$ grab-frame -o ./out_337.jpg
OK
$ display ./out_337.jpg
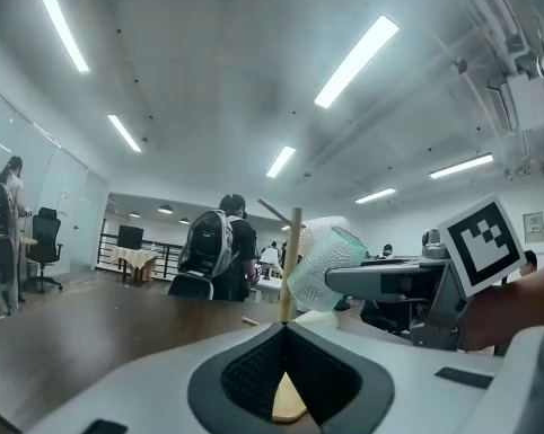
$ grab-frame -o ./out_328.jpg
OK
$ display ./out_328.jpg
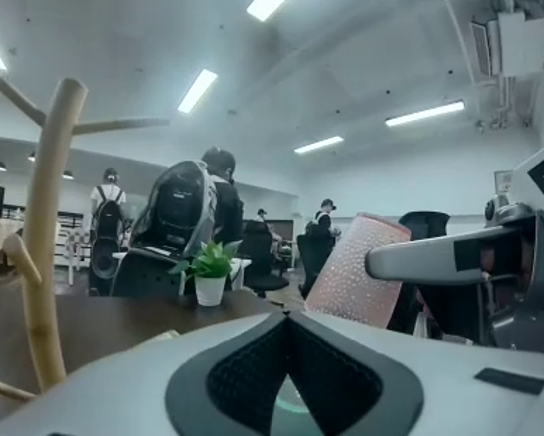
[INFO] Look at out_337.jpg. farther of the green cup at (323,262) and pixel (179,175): Pixel (179,175)
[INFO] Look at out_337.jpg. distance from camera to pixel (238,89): 2.67 m
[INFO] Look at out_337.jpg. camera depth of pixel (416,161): 3.12 m
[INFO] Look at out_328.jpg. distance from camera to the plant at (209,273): 0.66 m
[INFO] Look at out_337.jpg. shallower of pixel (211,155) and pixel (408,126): Pixel (408,126)
